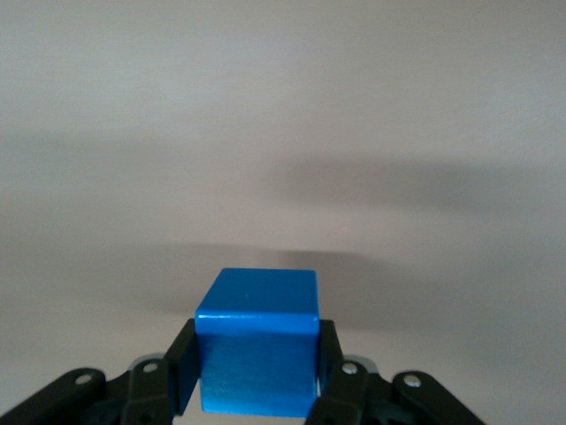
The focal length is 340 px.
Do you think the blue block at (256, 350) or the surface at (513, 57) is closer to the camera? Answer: blue block at (256, 350)
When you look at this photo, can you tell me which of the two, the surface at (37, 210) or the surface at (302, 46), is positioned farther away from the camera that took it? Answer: surface at (37, 210)
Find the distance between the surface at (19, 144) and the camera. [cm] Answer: 23.2
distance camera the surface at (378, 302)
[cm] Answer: 23.8
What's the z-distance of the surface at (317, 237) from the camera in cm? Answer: 23.1
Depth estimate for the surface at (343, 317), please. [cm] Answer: 24.3
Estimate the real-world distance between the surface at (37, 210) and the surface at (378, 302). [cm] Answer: 25.0
